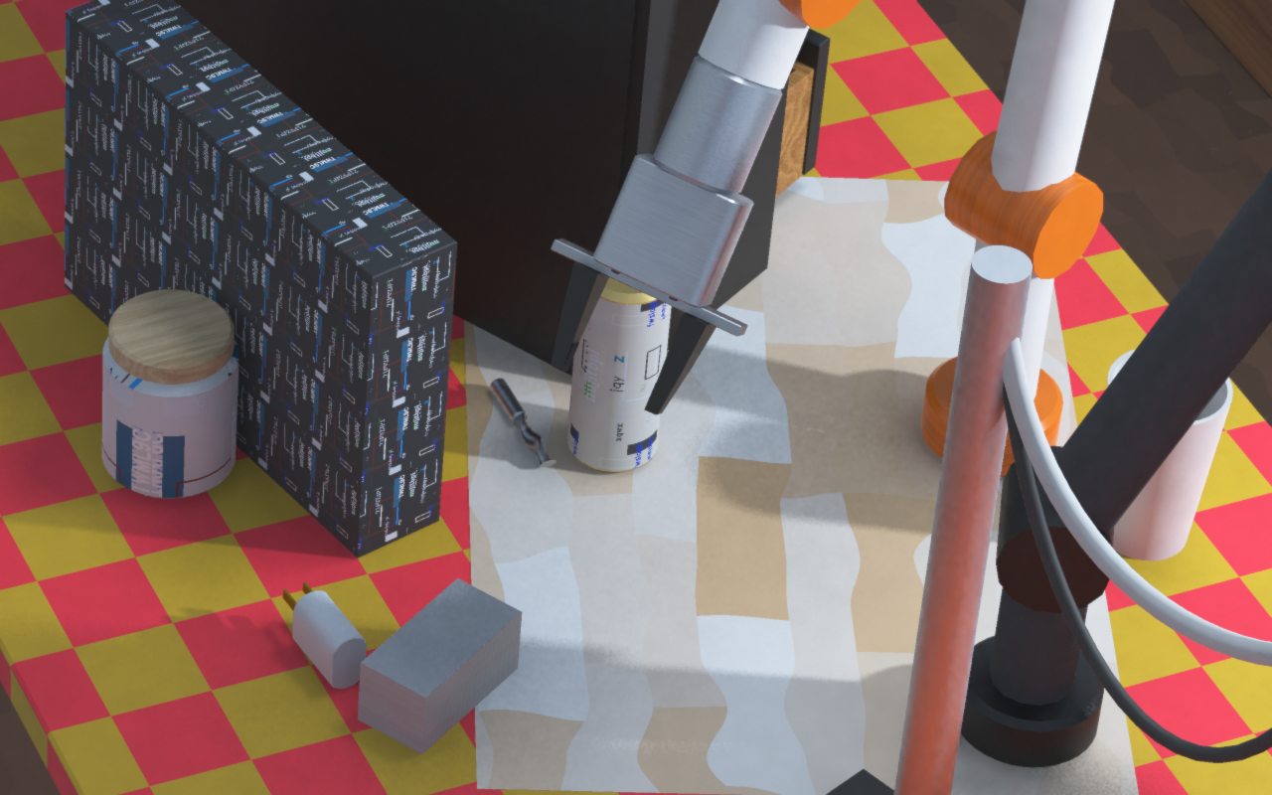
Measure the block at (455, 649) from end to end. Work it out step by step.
Physical size ≈ 10.2 cm
Endpoints: (370, 727), (506, 604)
Size in pixels = √((506 − 370)² + (727 − 604)²) = 183 px
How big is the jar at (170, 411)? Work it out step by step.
Physical size ≈ 12.0 cm
Endpoints: (170, 289), (170, 498)
Size in pixels = 498 − 289 = 209 px
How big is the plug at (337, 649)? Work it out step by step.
Physical size ≈ 5.3 cm
Endpoints: (298, 602), (359, 676)
Size in pixels = √((359 − 298)² + (676 − 602)²) = 96 px
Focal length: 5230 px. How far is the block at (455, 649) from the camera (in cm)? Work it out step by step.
Depth = focal length × physical size ÷ size in pixels = 5230 × 10.2 ÷ 183 = 291.5 cm
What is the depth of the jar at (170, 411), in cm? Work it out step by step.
Depth = focal length × physical size ÷ size in pixels = 5230 × 12.0 ÷ 209 = 300.3 cm
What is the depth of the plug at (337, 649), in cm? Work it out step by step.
Depth = focal length × physical size ÷ size in pixels = 5230 × 5.3 ÷ 96 = 288.7 cm
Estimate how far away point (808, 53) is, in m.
3.20
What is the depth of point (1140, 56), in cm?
485.6
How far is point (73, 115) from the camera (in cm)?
305.8
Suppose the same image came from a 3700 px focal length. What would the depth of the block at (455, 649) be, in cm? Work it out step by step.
Depth = focal length × physical size ÷ size in pixels = 3700 × 10.2 ÷ 183 = 206.2 cm
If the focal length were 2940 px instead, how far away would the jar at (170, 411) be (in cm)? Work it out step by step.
Depth = focal length × physical size ÷ size in pixels = 2940 × 12.0 ÷ 209 = 168.8 cm
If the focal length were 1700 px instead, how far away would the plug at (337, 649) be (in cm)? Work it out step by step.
Depth = focal length × physical size ÷ size in pixels = 1700 × 5.3 ÷ 96 = 93.9 cm
